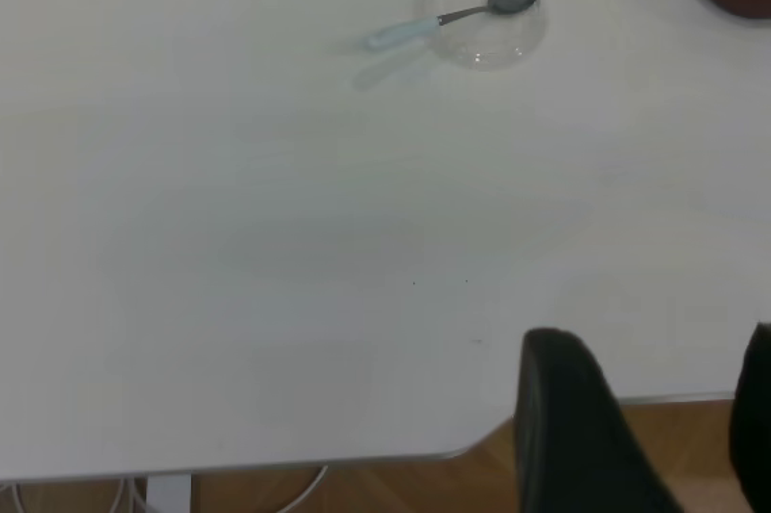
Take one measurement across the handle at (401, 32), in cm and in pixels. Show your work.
True size ≈ 5.1 cm
Edge pixels: (368, 44), (438, 20)
Apparent size = √((438 − 368)² + (44 − 20)²) = 74 px
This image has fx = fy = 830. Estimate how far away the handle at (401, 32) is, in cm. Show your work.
Depth = focal length × true size ÷ apparent size = 830 × 5.1 ÷ 74 = 57.2 cm
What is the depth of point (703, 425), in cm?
110.3
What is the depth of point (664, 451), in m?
1.088
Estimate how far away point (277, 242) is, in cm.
49.1
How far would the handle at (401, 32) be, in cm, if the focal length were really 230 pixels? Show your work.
Depth = focal length × true size ÷ apparent size = 230 × 5.1 ÷ 74 = 15.9 cm
